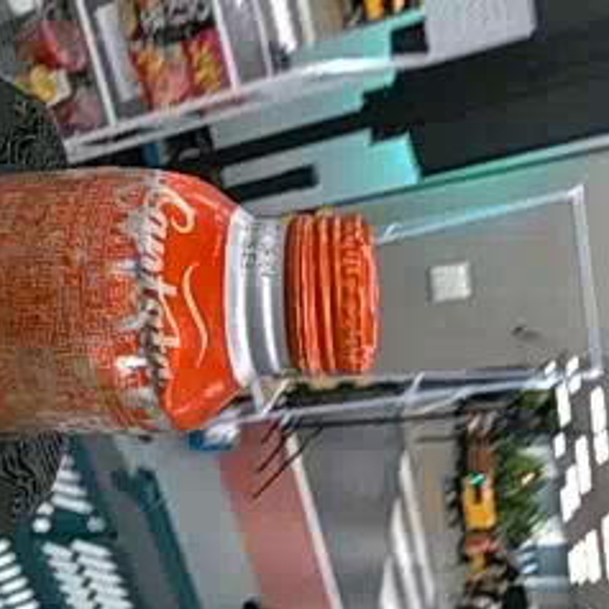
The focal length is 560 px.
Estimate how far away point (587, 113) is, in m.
1.14
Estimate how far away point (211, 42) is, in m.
1.25
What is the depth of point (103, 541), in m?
0.42
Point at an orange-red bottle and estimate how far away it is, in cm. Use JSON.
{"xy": [78, 300], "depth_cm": 11.9}
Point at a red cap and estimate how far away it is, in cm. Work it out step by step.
Location: (333, 287)
Edges: (332, 216), (332, 372)
Size in the image = 372 - 216 = 156 px
Real size ~ 3.7 cm
Distance from the camera = focal length * real size / size in the image = 560 * 3.7 / 156 = 13.3 cm
